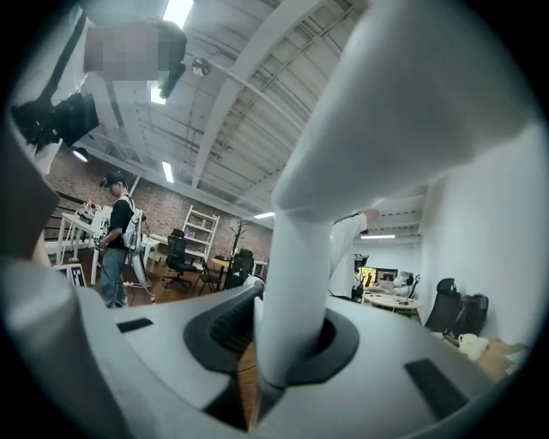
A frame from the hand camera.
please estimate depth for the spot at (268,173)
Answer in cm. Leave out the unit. 309.0
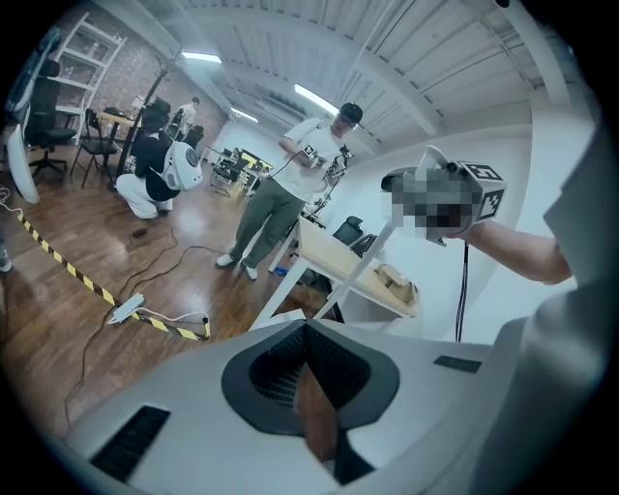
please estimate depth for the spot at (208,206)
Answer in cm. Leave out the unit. 210.8
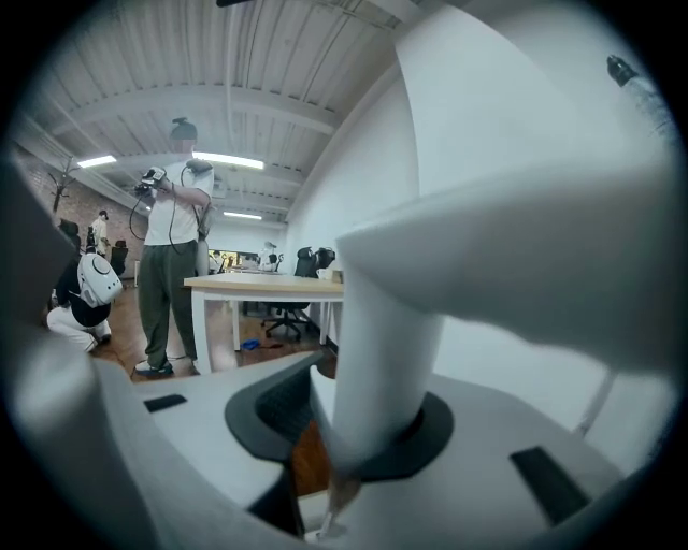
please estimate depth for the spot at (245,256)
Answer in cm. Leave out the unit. 438.3
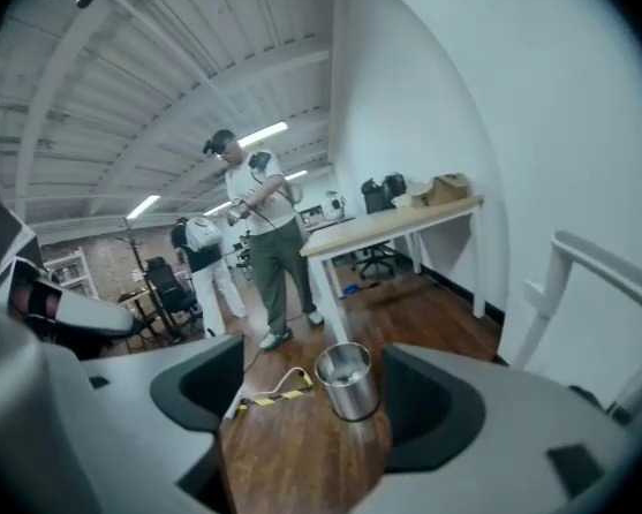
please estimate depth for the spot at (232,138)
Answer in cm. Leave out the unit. 102.6
